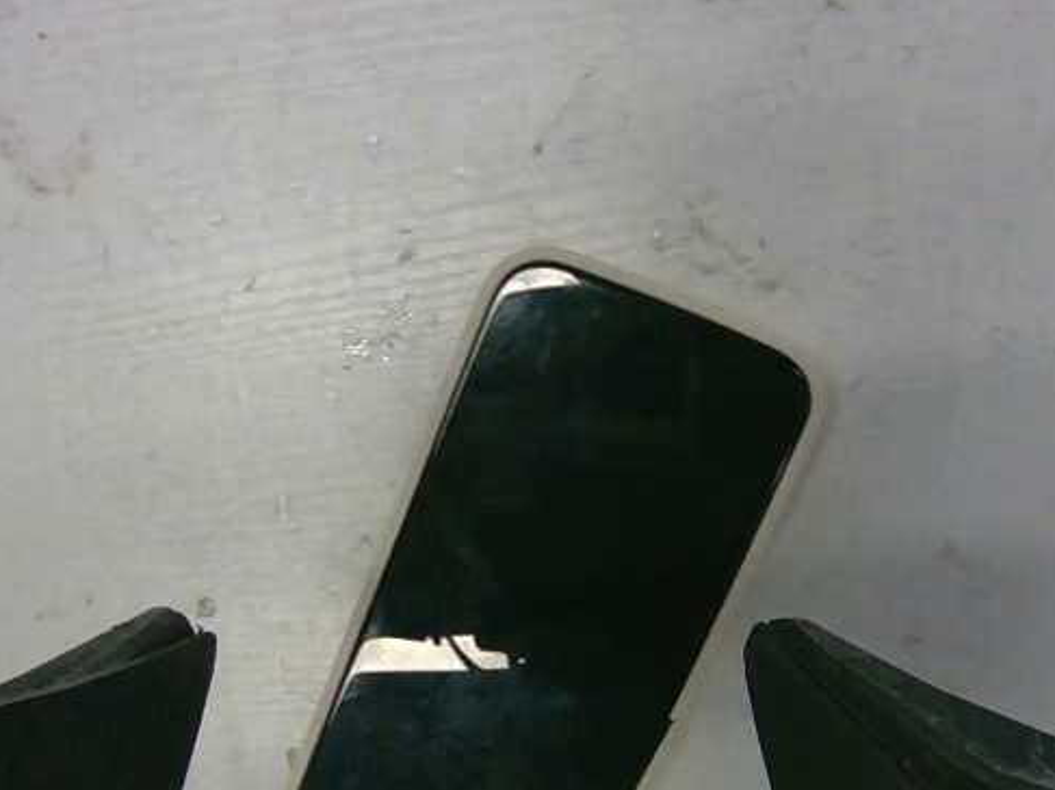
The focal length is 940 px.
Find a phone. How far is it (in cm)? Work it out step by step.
Location: (616, 457)
Edge pixels: (393, 535), (695, 666)
Apparent span = √((695 - 393)² + (666 - 535)²) = 329 px
Actual span ≈ 7.5 cm
Depth = focal length × actual span / apparent span = 940 × 7.5 / 329 = 21.4 cm
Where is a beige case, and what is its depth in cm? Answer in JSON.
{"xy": [540, 254], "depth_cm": 20.4}
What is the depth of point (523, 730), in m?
0.22
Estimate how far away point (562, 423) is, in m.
0.21
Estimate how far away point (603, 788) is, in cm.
21.9
